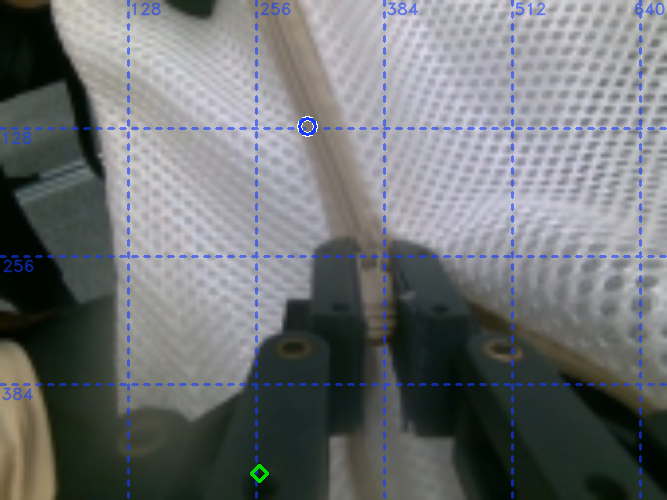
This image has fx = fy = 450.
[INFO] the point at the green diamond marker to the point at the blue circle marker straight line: 9 cm
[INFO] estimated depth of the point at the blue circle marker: 12 cm
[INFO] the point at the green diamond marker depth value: 5 cm
